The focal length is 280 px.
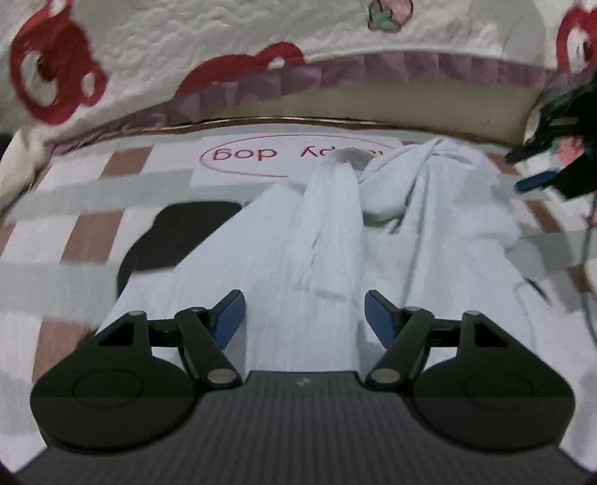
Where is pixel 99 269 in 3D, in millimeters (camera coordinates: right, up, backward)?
(-192, -35, -216)

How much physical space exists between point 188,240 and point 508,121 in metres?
0.612

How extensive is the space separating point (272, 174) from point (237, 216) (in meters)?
0.093

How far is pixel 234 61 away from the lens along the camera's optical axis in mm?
330

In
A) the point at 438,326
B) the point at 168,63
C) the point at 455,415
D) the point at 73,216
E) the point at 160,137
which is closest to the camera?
the point at 455,415

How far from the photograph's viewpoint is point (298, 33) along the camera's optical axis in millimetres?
310

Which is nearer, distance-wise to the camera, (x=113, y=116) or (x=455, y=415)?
(x=455, y=415)

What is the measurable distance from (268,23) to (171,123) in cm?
21.2

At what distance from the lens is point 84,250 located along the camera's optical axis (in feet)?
0.743

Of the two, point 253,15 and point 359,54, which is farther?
point 359,54

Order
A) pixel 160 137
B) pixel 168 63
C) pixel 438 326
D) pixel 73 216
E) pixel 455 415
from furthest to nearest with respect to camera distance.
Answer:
1. pixel 160 137
2. pixel 168 63
3. pixel 73 216
4. pixel 438 326
5. pixel 455 415

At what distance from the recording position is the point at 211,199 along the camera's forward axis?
0.933 ft

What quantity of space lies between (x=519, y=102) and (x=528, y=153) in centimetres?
35.3

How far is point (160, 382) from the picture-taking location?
5.4cm

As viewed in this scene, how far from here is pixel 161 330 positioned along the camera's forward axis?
3.39 inches

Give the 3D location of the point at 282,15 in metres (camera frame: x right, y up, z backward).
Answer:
(-0.024, 0.283, -0.287)

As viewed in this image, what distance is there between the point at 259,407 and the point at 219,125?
1.328ft

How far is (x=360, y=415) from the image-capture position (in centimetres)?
4.9

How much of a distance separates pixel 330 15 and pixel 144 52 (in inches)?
10.32

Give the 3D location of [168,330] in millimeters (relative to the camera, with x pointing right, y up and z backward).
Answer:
(-47, -35, -87)

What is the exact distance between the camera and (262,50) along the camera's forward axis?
0.323 m

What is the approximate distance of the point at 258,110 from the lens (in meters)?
0.395

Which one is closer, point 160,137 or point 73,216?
point 73,216
